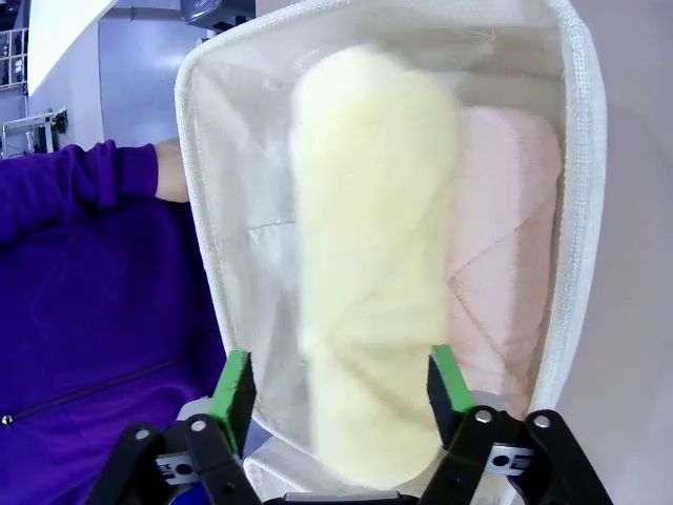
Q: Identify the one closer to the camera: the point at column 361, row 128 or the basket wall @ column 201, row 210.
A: the point at column 361, row 128
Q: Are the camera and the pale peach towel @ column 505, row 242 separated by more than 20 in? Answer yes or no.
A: no
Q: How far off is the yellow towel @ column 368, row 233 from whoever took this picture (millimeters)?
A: 180 mm
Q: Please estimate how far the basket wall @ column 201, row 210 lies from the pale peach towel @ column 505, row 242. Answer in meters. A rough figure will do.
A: 0.19 m
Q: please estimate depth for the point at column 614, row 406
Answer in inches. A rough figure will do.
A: 9 in
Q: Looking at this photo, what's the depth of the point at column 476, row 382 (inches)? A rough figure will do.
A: 8 in
